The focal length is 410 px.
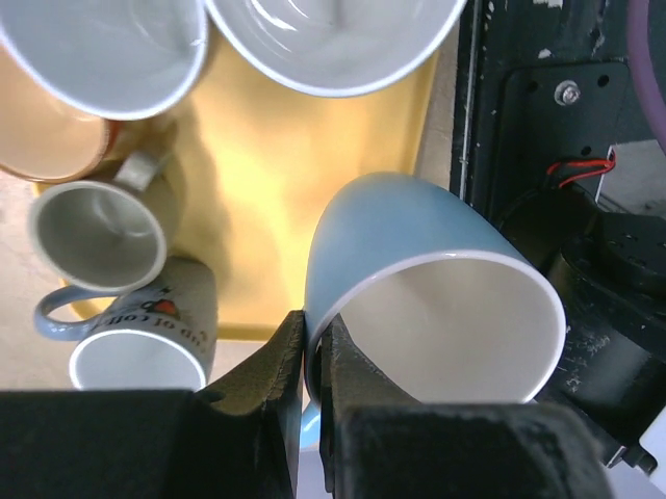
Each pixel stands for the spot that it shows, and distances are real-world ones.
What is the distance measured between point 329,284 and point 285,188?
5.74 inches

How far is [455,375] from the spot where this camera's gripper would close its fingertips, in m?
0.06

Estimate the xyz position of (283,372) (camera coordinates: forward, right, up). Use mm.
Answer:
(88, -12, -26)

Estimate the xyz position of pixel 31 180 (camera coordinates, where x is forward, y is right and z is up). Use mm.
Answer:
(185, -142, 34)

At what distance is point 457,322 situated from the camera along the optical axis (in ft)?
0.58

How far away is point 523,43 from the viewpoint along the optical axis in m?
0.22

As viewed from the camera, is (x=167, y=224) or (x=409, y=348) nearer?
(x=409, y=348)

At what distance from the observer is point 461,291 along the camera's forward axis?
7.04 inches

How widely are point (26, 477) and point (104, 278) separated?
0.23m

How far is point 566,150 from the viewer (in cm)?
25.5

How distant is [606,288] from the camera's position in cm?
15.2

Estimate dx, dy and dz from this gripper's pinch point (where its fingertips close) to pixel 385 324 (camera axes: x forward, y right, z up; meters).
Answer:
(0.049, 0.031, -0.010)

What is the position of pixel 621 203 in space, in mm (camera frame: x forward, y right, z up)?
(273, 194, 34)

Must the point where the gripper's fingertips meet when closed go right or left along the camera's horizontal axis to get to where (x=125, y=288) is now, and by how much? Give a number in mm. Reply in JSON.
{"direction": "left", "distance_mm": 110}

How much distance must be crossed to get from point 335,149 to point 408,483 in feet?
0.76

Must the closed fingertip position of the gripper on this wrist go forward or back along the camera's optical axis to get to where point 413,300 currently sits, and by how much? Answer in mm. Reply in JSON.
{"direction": "forward", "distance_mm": 54}

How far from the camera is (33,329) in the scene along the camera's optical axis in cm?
30.2

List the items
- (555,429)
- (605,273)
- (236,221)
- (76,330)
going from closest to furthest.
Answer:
(555,429) < (605,273) < (76,330) < (236,221)

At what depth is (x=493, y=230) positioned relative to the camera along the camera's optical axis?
5.12 inches

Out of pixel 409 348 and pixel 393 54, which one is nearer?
pixel 393 54

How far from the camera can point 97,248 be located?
0.777 feet

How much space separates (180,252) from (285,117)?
4.58 inches

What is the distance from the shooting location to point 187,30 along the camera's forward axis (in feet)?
0.67

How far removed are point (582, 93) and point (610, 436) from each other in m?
0.19

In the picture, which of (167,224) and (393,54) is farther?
(167,224)

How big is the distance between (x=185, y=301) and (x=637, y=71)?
0.29 meters

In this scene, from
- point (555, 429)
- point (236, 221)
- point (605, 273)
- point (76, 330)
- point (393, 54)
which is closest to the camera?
point (555, 429)
